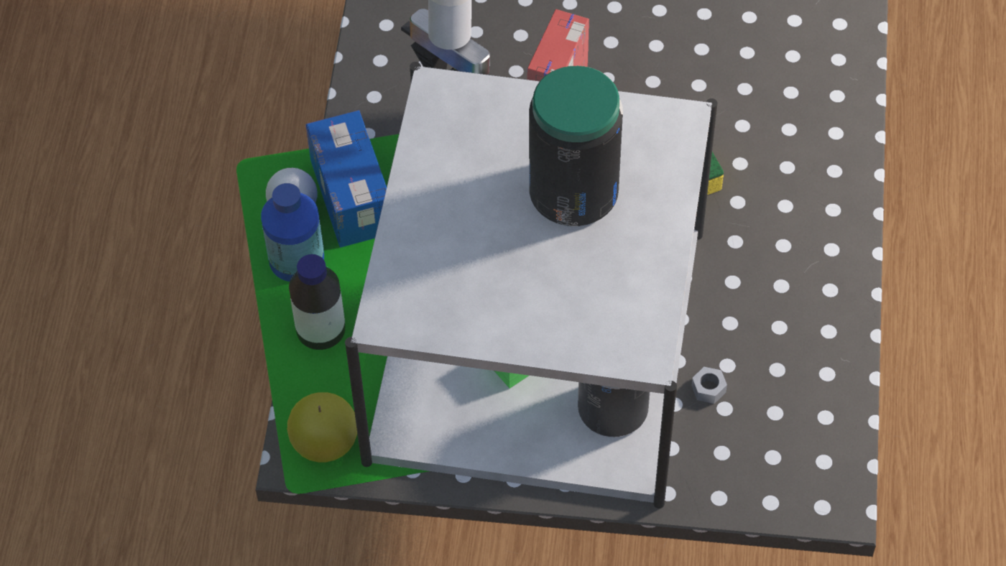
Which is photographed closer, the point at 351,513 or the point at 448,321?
the point at 448,321

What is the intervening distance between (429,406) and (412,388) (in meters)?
0.029

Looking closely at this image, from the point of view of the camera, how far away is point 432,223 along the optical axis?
226.0cm

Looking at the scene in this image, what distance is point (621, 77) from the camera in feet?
8.724

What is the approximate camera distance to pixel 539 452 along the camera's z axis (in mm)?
2378

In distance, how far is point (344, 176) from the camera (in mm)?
2503

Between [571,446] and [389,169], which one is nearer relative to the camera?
[571,446]

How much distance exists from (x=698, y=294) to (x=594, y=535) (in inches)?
29.95

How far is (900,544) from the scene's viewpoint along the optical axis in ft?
10.378

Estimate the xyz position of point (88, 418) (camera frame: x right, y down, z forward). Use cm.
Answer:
(-59.3, 19.4, 328.5)

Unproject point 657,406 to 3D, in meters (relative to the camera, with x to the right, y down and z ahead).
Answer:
(0.162, 0.130, 2.405)

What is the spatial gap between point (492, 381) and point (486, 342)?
0.796ft

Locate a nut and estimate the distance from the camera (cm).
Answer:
(712, 377), 243.3 cm

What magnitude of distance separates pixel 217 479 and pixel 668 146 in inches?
45.67

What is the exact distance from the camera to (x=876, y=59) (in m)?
2.669

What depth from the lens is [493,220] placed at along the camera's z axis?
2.261m

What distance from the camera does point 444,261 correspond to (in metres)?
2.236

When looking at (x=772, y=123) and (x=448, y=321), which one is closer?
(x=448, y=321)

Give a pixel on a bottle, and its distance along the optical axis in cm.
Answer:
(290, 229), 243.7 cm
